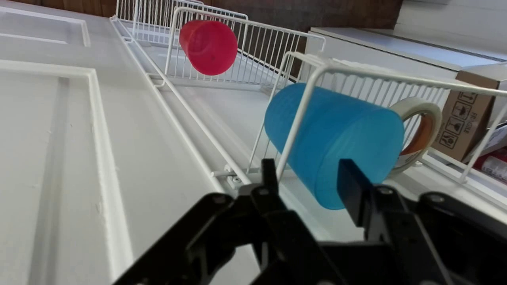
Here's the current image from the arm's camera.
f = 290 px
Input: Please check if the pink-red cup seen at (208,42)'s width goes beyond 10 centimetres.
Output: No
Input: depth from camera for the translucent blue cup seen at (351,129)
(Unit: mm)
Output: About 173 millimetres
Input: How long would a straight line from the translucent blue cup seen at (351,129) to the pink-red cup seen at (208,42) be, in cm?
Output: About 31 centimetres
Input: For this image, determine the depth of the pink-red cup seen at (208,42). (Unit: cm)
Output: About 43 centimetres
